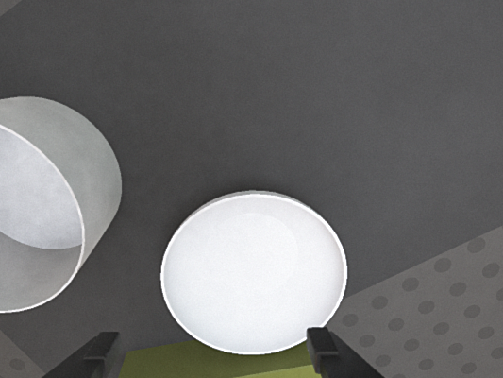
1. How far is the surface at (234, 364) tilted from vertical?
Around 0°.
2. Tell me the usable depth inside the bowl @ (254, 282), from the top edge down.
Around 1.2 inches.
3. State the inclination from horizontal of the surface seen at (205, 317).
Around 57°.
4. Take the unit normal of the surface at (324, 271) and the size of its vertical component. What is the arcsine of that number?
Around 39°.
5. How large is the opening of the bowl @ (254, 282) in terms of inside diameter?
Around 3.9 inches.
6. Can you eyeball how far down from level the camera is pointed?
Around 71°.
